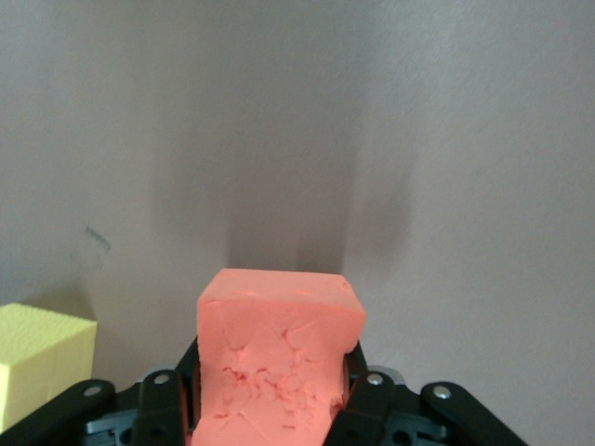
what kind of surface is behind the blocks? a plain, smooth grey surface
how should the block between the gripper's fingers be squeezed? gently, to avoid tearing it
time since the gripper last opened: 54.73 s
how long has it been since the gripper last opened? 54.73 s
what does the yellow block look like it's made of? it looks like it's made of foam.
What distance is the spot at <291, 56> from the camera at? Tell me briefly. About 197 mm.
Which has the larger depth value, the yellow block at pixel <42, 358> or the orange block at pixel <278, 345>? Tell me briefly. The yellow block is farther.
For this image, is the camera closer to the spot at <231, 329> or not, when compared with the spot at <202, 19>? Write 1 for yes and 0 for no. 1
